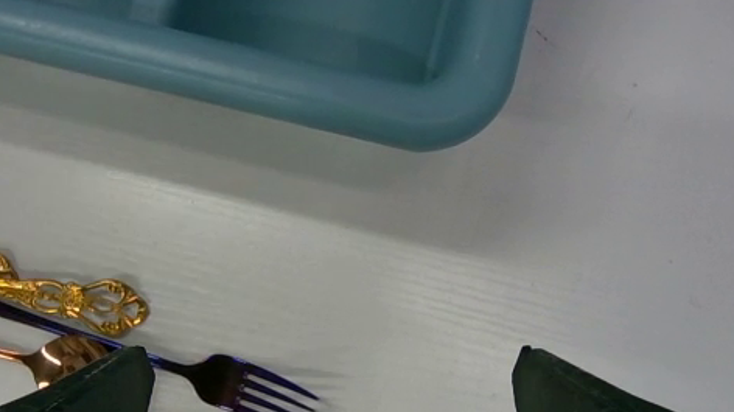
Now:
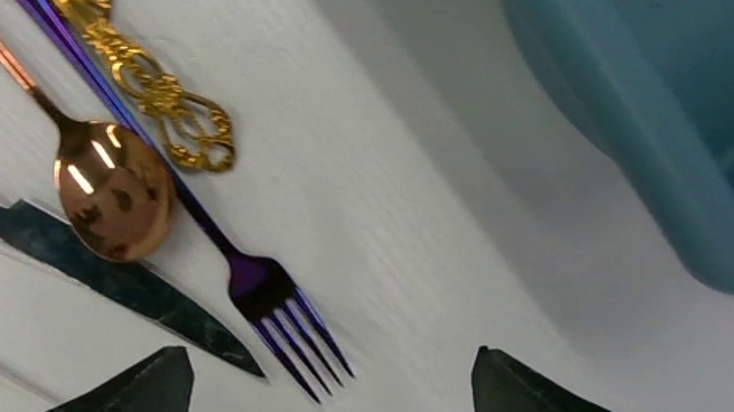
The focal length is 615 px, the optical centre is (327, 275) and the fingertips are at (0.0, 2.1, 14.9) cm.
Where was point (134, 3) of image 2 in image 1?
[25, 256]
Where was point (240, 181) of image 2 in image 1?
[159, 317]
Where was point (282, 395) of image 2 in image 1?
out of view
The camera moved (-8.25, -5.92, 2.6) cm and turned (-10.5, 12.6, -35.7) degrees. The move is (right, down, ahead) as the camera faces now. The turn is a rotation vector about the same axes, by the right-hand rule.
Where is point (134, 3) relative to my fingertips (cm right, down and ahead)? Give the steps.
Same point in image 1: (25, 256)
Lens distortion: small
Corrected for the turn = (25, 256) rotated by (10.5, -12.6, 35.7) degrees = (-56, -119)
Shift in x = -56 - 134 = -190 px
Pixels from centre = -56 - 327 = -383 px
Depth = (focal length * move right - pixels from centre * move ahead) / shift = (615 * (-8.25) - (-383) * 2.6) / (-190) = (-5073.75 - (-995.8)) / (-190) = -4077.95 / (-190) = 21.5 cm
Right of the camera: about -6.8 cm
Down from the camera: about -9.6 cm
Offset = (right, down, depth) - fingertips = (-6.8, -9.6, 21.5) - (0.0, 2.1, 14.9) = (-6.8, -11.7, 6.6) cm
Is that point where the fingertips would close? no
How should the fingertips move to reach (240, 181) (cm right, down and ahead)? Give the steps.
Same point in image 1: (159, 317)
Lens distortion: small
Corrected for the turn = (159, 317) rotated by (10.5, -12.6, 35.7) degrees = (50, 47)
Shift in x = 50 - 240 = -190 px
Pixels from centre = 50 - 327 = -277 px
Depth = (focal length * move right - pixels from centre * move ahead) / shift = (615 * (-8.25) - (-277) * 2.6) / (-190) = (-5073.75 - (-720.2)) / (-190) = -4353.55 / (-190) = 22.9 cm
Right of the camera = (x - centre x) * depth / focal length = (240 - 327) * 22.9 / 615 = -3.2 cm
Down from the camera = (y - centre y) * depth / focal length = (181 - 275) * 22.9 / 615 = -3.5 cm
Offset = (right, down, depth) - fingertips = (-3.2, -3.5, 22.9) - (0.0, 2.1, 14.9) = (-3.2, -5.6, 8.0) cm
Is that point where the fingertips would close? no
